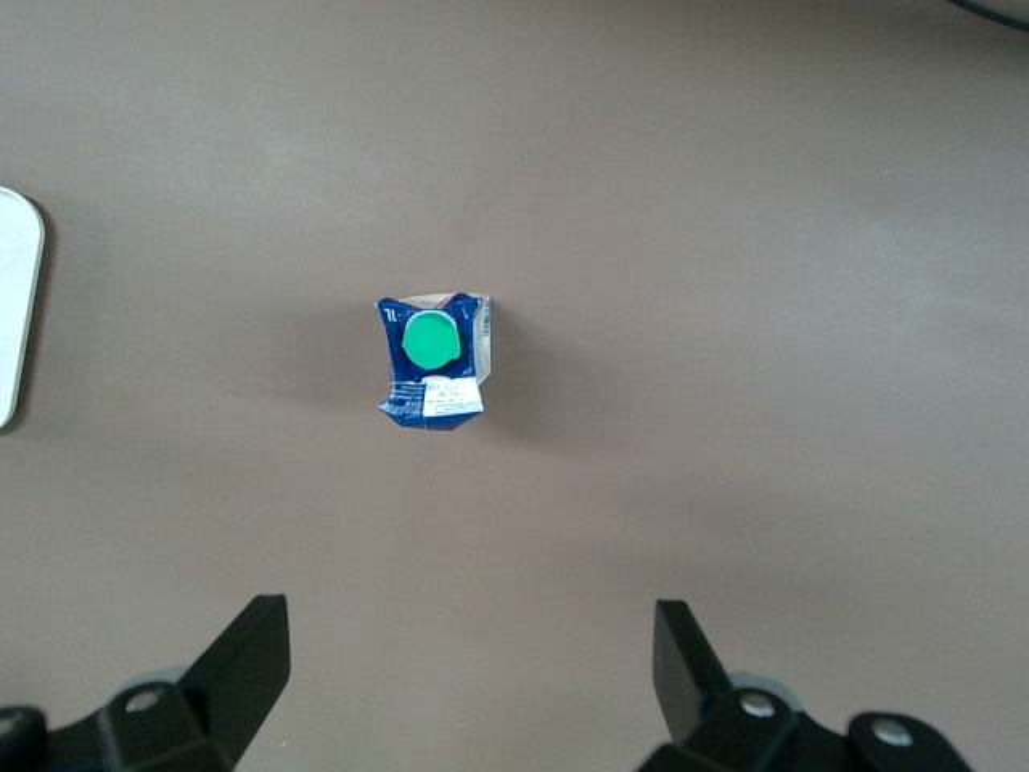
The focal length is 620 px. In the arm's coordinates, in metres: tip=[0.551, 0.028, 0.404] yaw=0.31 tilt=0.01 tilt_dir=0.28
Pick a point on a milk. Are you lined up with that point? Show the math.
Milk: pixel (433, 361)
Spot straight below the gripper: (497, 402)
Gap right in the image: about -0.035 m
Gap up in the image: about 0.052 m
Image right, in the arm's axes = (cos(yaw), sin(yaw)) = (cos(0.31), sin(0.31)) = (0.952, 0.305)
Image up, in the arm's axes = (-sin(yaw), cos(yaw)) = (-0.305, 0.952)
Move = gap right * image right + gap up * image up = -0.035 * (0.952, 0.305) + 0.052 * (-0.305, 0.952) = (-0.049, 0.039) m
New position = tip + move = (0.551, 0.028) + (-0.049, 0.039) = (0.502, 0.067) m
Length of the move = sqrt((-0.049)^2 + 0.039^2) = 0.063 m
Lined up (within 0.02 m)? 0.063 >= 0.02, so no
